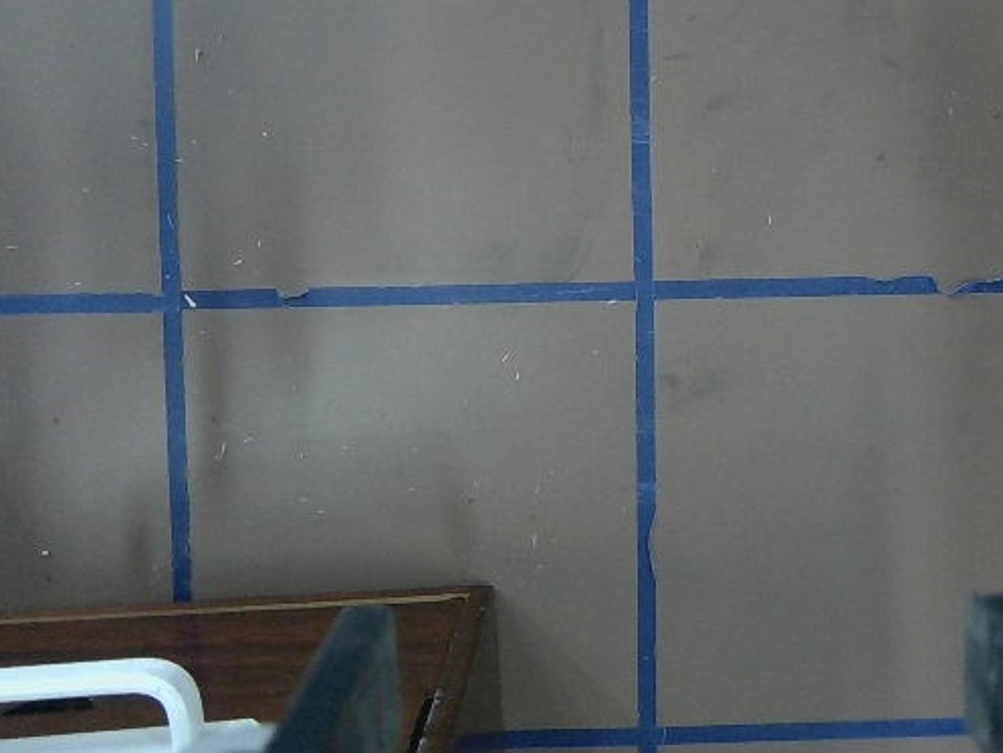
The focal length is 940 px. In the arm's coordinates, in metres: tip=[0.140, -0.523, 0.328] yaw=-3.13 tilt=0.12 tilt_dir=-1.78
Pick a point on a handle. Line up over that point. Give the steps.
Handle: at (158, 679)
Where the gripper would land: (618, 400)
Error right in the picture: about -0.179 m
Error up in the picture: about -0.084 m
Picture right, in the arm's axes = (cos(yaw), sin(yaw)) = (cos(-3.13), sin(-3.13)) = (-1.000, -0.012)
Picture up, in the arm's axes = (-sin(yaw), cos(yaw)) = (0.012, -1.000)
Move = error right * picture right + error up * picture up = -0.179 * (-1.000, -0.012) + (-0.084) * (0.012, -1.000) = (0.178, 0.086) m
Target = tip + move = (0.140, -0.523) + (0.178, 0.086) = (0.318, -0.437) m
Length of the move = sqrt(0.178^2 + 0.086^2) = 0.198 m
Already lined up (within 0.02 m)? 0.198 >= 0.02, so no
